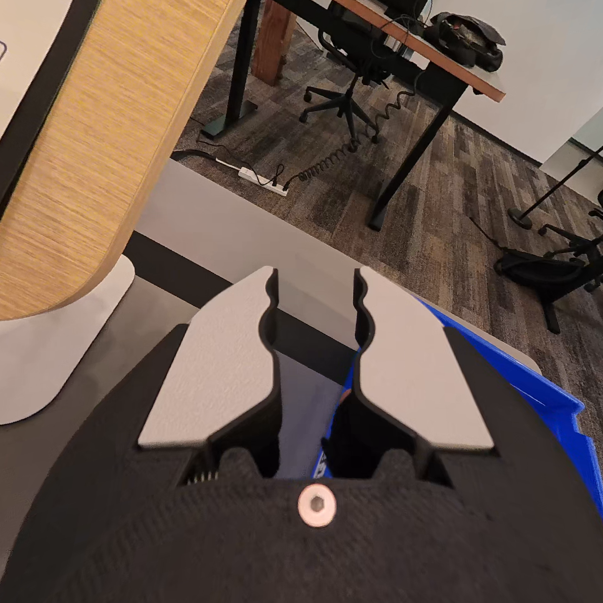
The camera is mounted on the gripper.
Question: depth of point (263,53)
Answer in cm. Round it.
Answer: It's roughly 216 cm from the lens.

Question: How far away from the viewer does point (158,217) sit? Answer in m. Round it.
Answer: That's 0.37 m.

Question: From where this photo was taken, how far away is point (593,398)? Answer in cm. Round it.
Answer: Point (593,398) sits about 162 cm away.

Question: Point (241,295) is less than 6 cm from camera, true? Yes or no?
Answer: No.

